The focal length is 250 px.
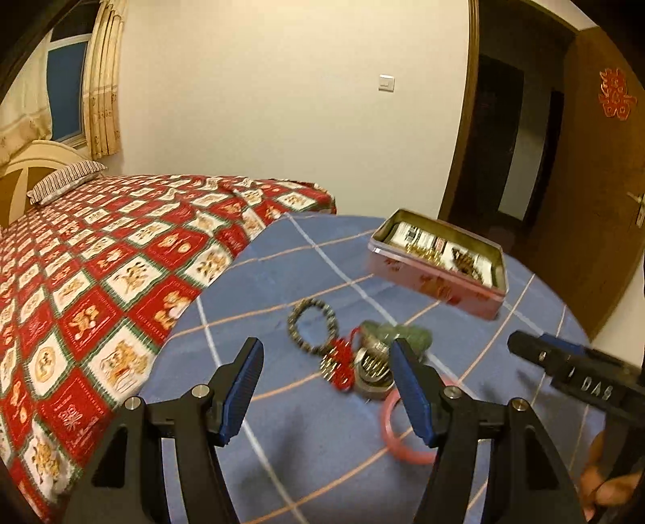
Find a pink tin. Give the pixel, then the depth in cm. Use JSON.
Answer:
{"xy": [476, 296], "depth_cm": 26.5}

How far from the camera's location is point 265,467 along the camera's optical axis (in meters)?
0.130

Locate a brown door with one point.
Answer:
(605, 181)

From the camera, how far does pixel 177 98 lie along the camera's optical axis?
4.407 feet

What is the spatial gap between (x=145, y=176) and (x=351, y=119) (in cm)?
113.9

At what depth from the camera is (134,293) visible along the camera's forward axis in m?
0.253

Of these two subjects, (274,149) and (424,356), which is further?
(274,149)

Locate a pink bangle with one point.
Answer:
[397,441]

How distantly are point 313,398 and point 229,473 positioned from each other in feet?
0.302

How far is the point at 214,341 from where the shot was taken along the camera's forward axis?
0.210m

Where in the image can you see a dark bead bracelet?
(292, 327)

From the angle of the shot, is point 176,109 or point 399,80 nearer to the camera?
point 399,80

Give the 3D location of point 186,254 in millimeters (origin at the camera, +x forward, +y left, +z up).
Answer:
(332, 208, 35)

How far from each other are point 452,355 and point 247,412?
204 mm

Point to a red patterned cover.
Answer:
(101, 262)

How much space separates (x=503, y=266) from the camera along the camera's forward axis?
29.8 centimetres

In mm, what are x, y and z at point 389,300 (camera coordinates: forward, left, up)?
(293, -78, -28)

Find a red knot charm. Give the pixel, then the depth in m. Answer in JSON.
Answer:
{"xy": [341, 363], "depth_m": 0.202}

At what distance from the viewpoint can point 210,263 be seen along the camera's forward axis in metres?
0.331

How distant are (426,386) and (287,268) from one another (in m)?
0.261

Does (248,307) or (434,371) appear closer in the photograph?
(434,371)

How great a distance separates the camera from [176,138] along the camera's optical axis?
1564 millimetres

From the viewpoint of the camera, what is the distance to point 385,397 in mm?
183
